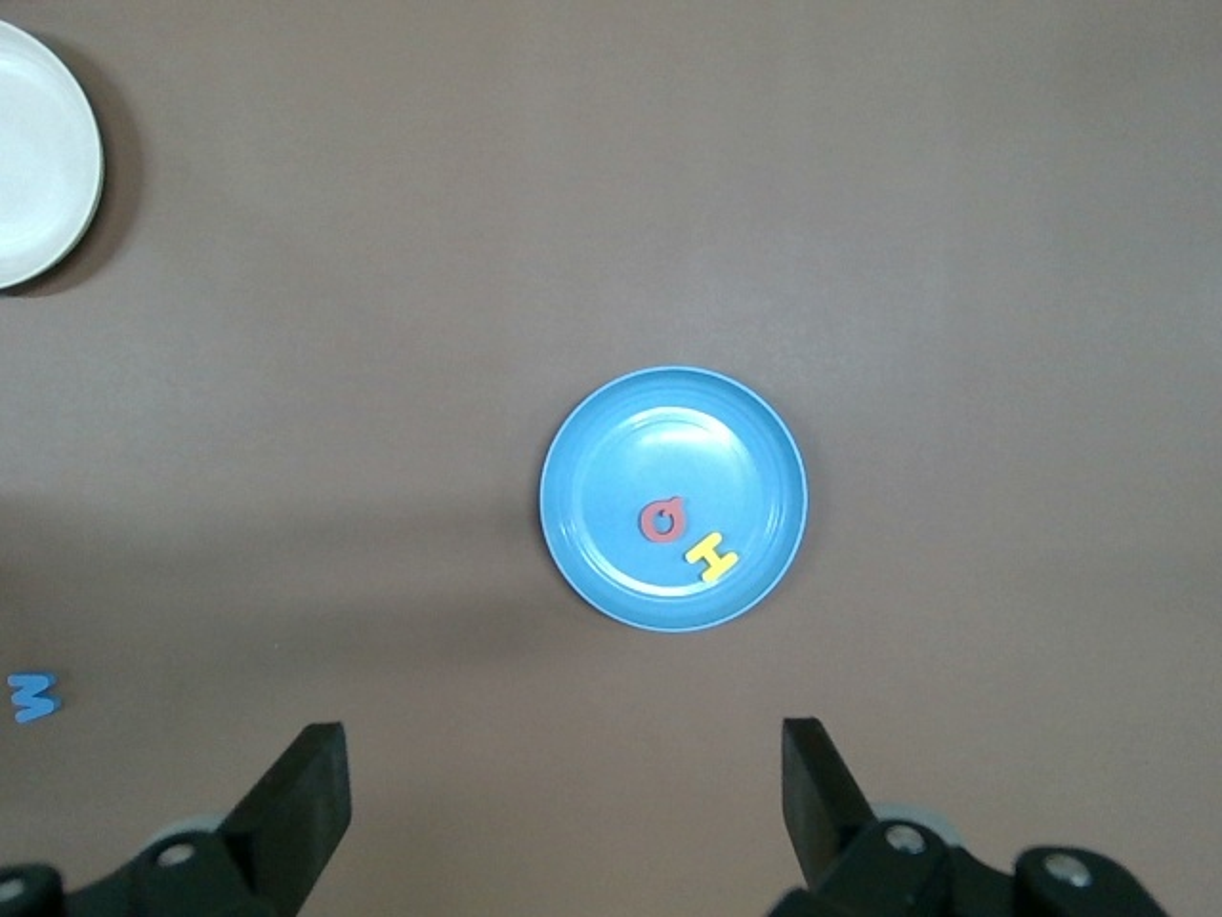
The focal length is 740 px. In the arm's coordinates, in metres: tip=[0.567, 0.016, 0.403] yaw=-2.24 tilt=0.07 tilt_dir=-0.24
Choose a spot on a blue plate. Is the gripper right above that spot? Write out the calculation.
Blue plate: at (650, 430)
Spot straight below the gripper: (611, 513)
Gap right in the image ≈ 0.029 m
Gap up in the image ≈ 0.062 m
Image right, in the arm's axes = (cos(yaw), sin(yaw)) = (cos(-2.24), sin(-2.24)) = (-0.620, -0.784)
Image up, in the arm's axes = (-sin(yaw), cos(yaw)) = (0.784, -0.620)
Move = gap right × image right + gap up × image up = 0.029 × (-0.620, -0.784) + 0.062 × (0.784, -0.620) = (0.031, -0.061) m
Target = tip + move = (0.567, 0.016) + (0.031, -0.061) = (0.598, -0.045) m
Distance to move = √(0.031² + (-0.061)²) = 0.068 m
Lined up (within 0.02 m)? 0.068 ≥ 0.02, so no
